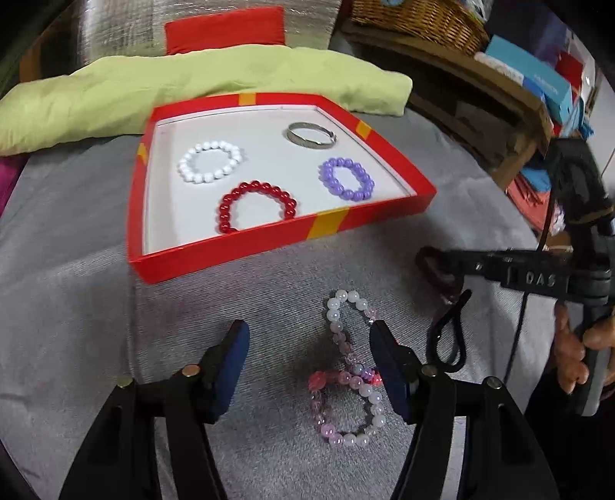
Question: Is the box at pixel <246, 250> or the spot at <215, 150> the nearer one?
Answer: The box at pixel <246, 250>.

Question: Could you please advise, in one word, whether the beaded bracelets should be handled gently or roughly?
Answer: Gently

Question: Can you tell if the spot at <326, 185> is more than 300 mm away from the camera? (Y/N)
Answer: N.

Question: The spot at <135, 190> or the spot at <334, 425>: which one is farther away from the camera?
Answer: The spot at <135, 190>.

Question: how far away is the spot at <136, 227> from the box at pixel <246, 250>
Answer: 86 mm.

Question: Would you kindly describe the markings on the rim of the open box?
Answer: The red rim has yellow stripes across it in places.

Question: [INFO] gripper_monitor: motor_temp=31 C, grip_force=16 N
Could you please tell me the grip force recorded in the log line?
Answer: 16 N

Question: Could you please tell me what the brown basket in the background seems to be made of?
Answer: Woven wicker

